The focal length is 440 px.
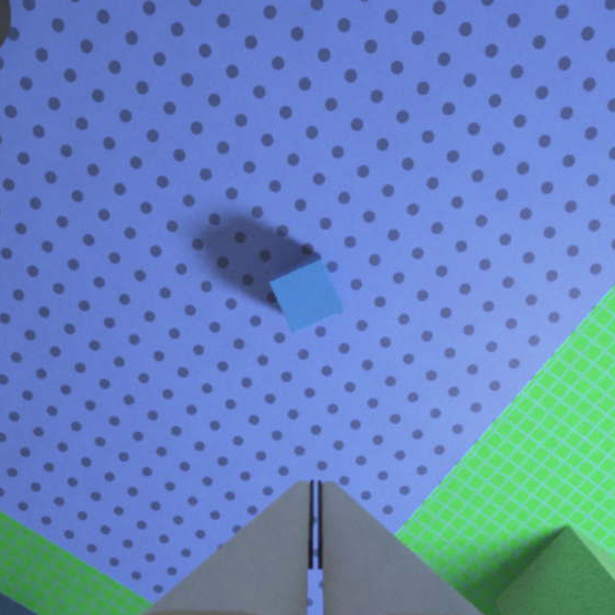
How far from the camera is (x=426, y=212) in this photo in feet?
1.49

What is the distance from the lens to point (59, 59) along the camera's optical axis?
1.412 ft

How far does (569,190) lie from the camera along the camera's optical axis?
44.6 cm

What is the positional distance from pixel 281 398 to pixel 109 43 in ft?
1.30

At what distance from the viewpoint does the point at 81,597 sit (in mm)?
1658

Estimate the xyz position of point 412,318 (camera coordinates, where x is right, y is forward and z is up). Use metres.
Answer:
(0.112, 0.474, -0.012)

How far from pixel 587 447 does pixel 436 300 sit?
140.5cm

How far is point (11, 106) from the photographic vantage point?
1.442 feet

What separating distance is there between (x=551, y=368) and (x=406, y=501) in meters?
1.16

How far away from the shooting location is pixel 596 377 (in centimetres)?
145.6

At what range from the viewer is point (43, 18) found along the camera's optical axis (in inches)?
16.67

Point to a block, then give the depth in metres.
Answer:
(306, 294), 0.416 metres

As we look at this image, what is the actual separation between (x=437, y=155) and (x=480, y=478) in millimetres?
1405

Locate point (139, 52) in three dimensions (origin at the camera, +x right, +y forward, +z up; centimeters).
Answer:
(-16.3, 42.8, 24.7)

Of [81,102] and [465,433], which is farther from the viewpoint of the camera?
[465,433]

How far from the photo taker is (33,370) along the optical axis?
1.618 ft

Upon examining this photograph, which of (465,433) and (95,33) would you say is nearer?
(95,33)

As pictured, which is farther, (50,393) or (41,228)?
(50,393)
